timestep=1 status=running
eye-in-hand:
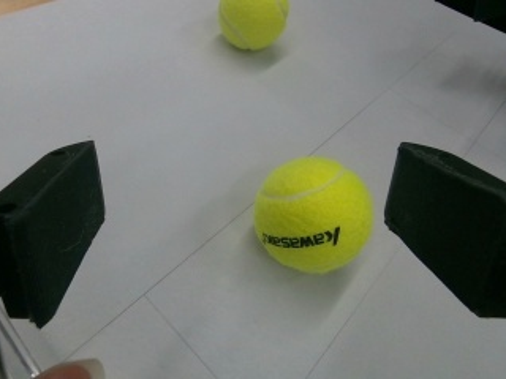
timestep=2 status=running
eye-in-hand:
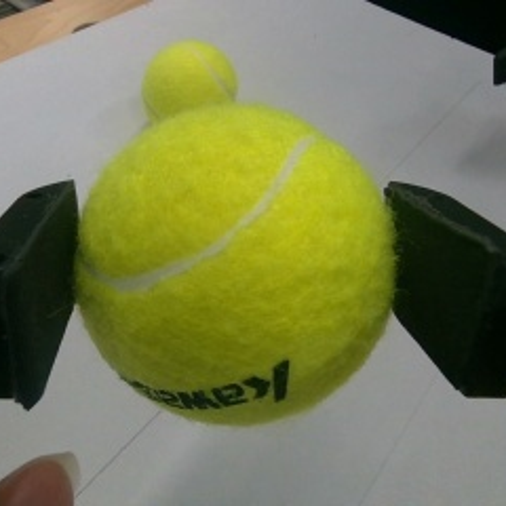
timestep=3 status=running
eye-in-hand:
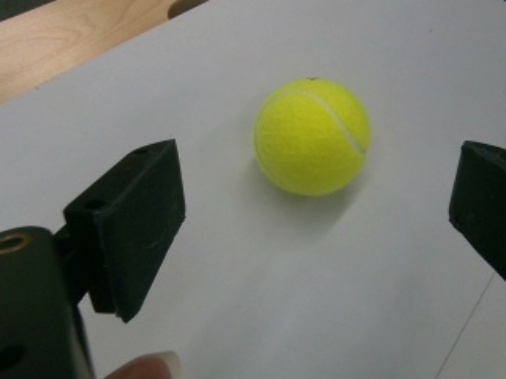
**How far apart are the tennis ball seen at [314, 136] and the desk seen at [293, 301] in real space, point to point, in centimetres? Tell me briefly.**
Looks like 8.8 centimetres.

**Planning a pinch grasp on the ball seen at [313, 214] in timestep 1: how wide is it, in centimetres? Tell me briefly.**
Somewhere near 6.1 centimetres.

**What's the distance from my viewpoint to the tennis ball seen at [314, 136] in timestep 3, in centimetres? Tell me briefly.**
Approximately 16.9 centimetres.

